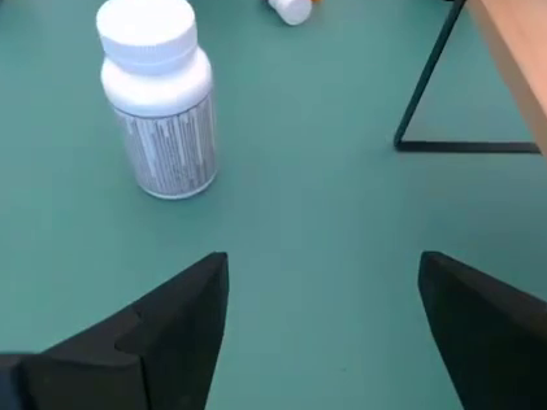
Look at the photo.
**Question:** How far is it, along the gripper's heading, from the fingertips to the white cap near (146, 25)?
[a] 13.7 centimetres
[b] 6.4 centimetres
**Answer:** [a]

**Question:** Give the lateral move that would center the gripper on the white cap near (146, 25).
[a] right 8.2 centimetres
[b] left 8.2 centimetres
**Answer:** [b]

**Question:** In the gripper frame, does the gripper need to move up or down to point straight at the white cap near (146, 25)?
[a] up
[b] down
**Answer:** [a]

